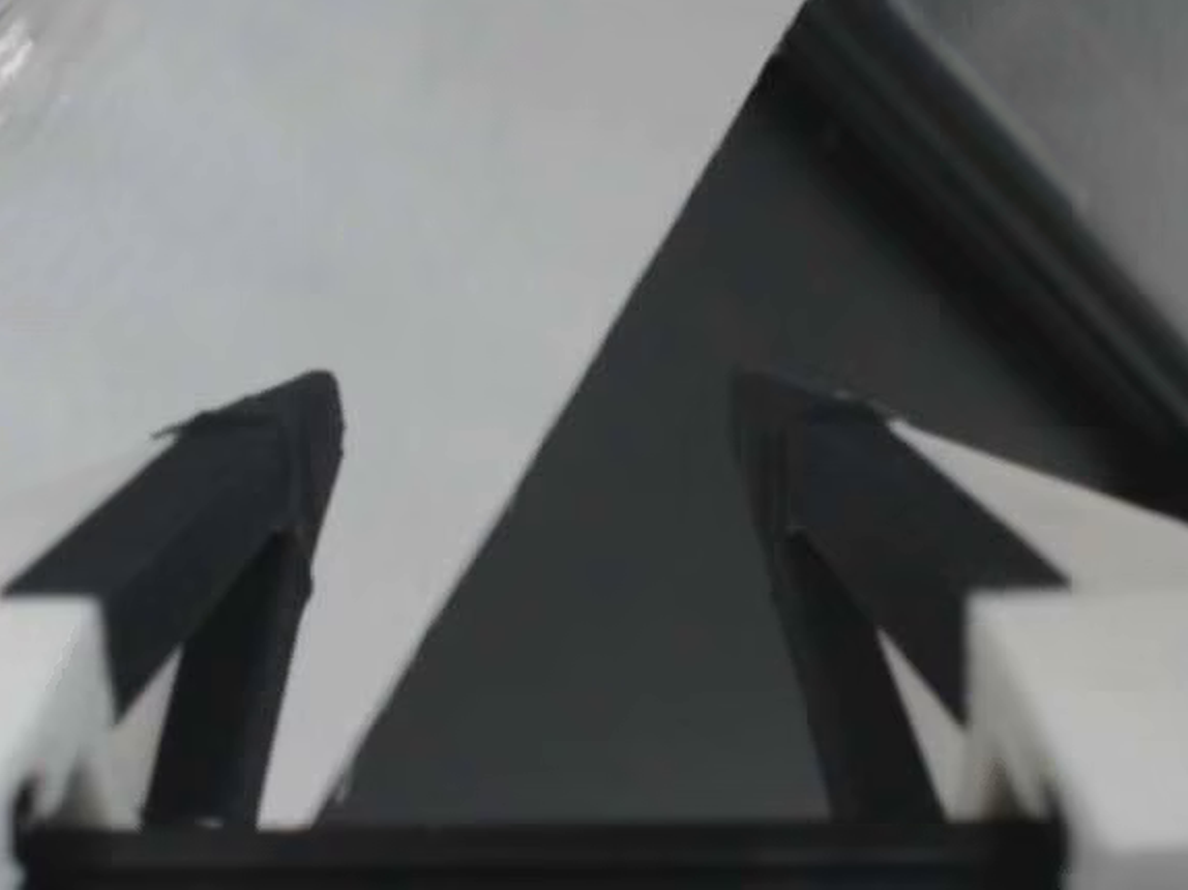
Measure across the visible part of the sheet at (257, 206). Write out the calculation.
Actual span ≈ 13.5 cm
Edges: (12, 54), (566, 398)
Span in pixels = √((566 - 12)² + (398 - 54)²) = 652 px
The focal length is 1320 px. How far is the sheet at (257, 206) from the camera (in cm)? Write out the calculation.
Distance from the camera = focal length · actual span / span in pixels = 1320 · 13.5 / 652 = 27.3 cm
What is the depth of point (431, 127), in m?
0.295
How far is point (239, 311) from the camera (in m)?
0.269
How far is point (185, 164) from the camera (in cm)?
26.7
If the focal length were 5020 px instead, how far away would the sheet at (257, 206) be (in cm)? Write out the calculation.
Distance from the camera = focal length · actual span / span in pixels = 5020 · 13.5 / 652 = 103.9 cm
